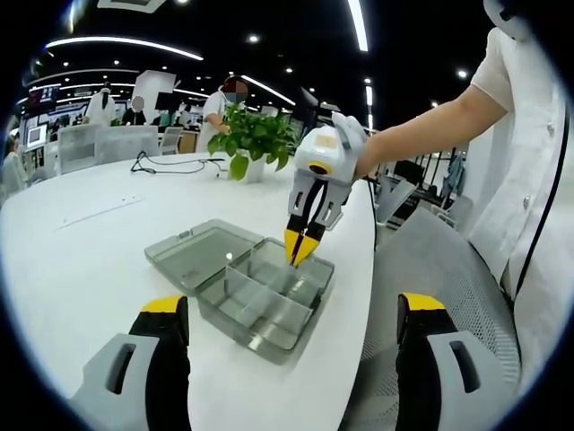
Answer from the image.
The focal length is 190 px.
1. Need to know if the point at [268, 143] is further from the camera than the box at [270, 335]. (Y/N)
Y
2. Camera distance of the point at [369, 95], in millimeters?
I'd say 3764 mm.
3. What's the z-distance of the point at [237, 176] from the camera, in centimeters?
About 66.2 cm.
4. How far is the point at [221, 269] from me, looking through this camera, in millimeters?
Estimated at 213 mm.
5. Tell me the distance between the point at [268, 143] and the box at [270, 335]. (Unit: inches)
About 24.5 in.
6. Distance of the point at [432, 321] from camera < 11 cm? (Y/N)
Y
